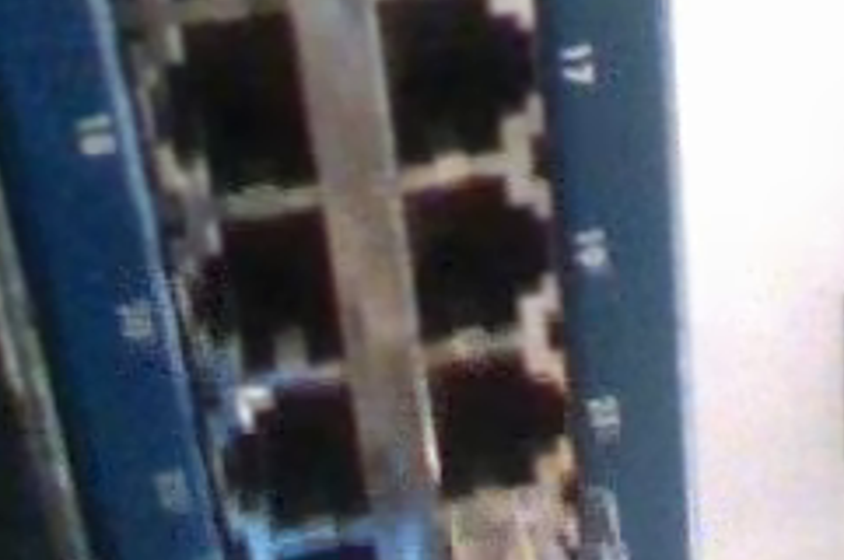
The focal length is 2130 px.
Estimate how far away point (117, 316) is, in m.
0.14
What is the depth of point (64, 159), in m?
0.14
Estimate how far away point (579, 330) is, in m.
0.15
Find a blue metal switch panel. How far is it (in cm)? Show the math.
Pixel: (579, 8)
Opposite edges: (13, 202), (662, 56)
Apparent size = √((662 − 13)² + (202 − 56)²) = 665 px
Actual size ≈ 4.3 cm
Distance from the camera = focal length × actual size ÷ apparent size = 2130 × 4.3 ÷ 665 = 13.8 cm
